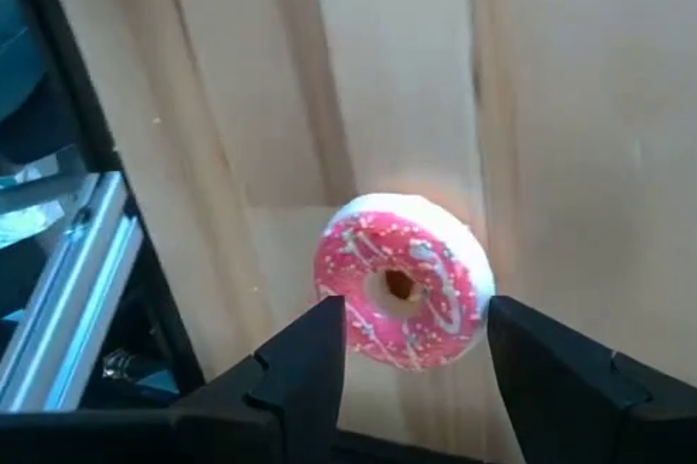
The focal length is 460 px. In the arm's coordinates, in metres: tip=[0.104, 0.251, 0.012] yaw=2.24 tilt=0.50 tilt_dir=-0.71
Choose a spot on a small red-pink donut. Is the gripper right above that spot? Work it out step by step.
Small red-pink donut: pixel (403, 297)
Where the gripper would land: (432, 307)
Offset right in the picture ≈ -0.010 m
Offset up in the picture ≈ -0.003 m
Picture right, in the arm's axes = (cos(yaw), sin(yaw)) = (cos(2.24), sin(2.24)) = (-0.620, 0.784)
Picture up, in the arm's axes = (-sin(yaw), cos(yaw)) = (-0.784, -0.620)
Move = offset right · picture right + offset up · picture up = -0.010 · (-0.620, 0.784) + (-0.003) · (-0.784, -0.620) = (0.009, -0.006) m
Target = tip + move = (0.104, 0.251) + (0.009, -0.006) = (0.113, 0.245) m
Distance to move = √(0.009² + (-0.006)²) = 0.011 m
Lined up (within 0.02 m)? 0.011 < 0.02, so yes
